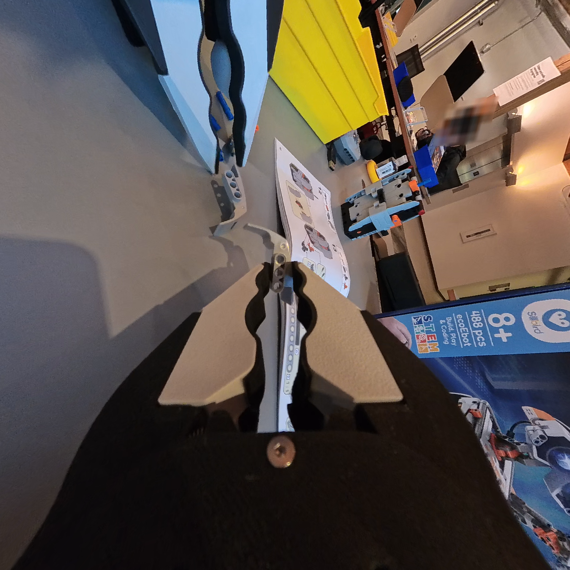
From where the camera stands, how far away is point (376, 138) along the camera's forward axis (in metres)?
0.562

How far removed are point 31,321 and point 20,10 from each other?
155 millimetres

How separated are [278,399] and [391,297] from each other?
37.9 centimetres

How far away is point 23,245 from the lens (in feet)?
0.330

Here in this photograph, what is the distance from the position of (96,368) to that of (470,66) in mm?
2640

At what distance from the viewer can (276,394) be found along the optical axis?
0.629 feet

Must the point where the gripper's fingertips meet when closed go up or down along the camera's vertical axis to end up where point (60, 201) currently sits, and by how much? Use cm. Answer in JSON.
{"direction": "up", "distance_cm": 2.6}

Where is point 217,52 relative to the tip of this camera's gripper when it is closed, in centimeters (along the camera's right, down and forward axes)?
(-4.7, -15.4, 1.9)

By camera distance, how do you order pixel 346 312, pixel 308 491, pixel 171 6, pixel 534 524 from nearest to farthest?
1. pixel 308 491
2. pixel 346 312
3. pixel 171 6
4. pixel 534 524

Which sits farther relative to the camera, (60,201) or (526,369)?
(526,369)

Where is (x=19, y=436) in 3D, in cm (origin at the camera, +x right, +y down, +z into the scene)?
(-9.8, 5.6, 8.8)

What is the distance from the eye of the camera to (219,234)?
0.182m

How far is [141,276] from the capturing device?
13.4cm

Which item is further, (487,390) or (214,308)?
(487,390)

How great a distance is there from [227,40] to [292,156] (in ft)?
0.541

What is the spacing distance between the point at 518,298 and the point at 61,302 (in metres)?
0.381

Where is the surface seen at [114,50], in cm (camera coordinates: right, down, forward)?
(-10.9, -14.9, 15.2)

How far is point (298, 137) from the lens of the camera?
33.6cm

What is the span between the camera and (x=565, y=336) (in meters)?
0.226

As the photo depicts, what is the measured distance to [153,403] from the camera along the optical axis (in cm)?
6.3

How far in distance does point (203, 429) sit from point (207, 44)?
12.39 inches

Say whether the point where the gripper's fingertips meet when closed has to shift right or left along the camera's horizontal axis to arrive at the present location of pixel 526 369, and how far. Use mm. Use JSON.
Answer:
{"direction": "right", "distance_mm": 241}

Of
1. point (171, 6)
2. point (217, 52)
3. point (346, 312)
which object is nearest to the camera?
point (346, 312)

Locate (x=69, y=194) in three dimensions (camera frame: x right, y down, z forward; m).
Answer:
(-0.105, -0.044, 0.117)

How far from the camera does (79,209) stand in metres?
0.119

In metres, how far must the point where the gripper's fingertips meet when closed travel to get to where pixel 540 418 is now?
0.282

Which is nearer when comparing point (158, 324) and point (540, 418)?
point (158, 324)
